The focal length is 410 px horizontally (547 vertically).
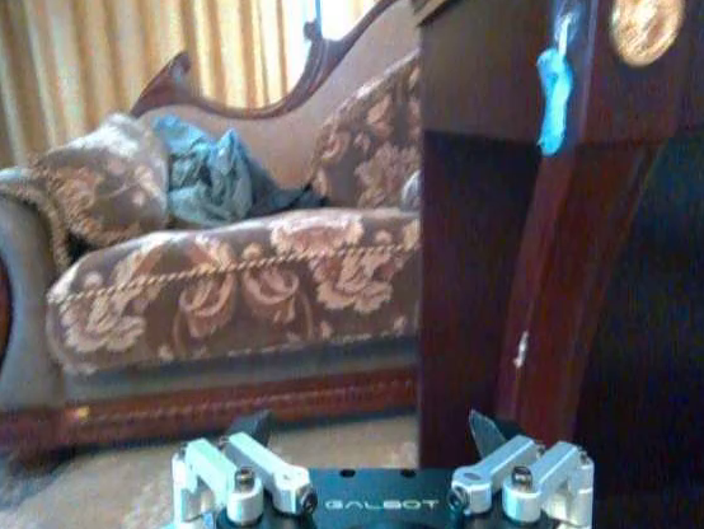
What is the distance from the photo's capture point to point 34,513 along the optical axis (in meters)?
1.009

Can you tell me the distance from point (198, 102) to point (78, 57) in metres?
0.953

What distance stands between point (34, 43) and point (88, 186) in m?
1.694

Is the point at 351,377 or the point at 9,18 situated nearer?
the point at 351,377

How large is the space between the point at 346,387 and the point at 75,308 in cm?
69.1

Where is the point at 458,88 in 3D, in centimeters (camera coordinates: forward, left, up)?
(53.7, -13.6, 16.8)

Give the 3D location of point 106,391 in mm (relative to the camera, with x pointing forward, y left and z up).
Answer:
(1082, 659, -254)

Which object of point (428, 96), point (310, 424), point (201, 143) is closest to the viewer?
point (428, 96)

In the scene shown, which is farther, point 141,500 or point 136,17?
point 136,17

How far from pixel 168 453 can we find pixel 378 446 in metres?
0.610

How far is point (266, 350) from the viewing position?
3.331 feet

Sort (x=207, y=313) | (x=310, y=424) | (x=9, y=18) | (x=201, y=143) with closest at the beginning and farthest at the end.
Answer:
(x=207, y=313), (x=310, y=424), (x=201, y=143), (x=9, y=18)

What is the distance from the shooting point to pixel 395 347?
1158 millimetres

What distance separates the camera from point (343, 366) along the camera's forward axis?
1.146 m

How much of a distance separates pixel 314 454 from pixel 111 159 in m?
0.841

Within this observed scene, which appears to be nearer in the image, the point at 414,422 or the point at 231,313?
the point at 231,313

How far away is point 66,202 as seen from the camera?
1.037 metres

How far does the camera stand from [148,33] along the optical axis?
226.5 centimetres

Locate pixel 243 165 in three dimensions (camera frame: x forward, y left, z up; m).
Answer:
(1.540, 0.404, 0.272)

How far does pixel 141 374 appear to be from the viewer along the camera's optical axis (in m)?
1.083

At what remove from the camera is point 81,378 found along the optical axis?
1.068 m

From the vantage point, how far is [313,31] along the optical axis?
189.3 cm

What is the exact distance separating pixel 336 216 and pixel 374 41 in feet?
3.258
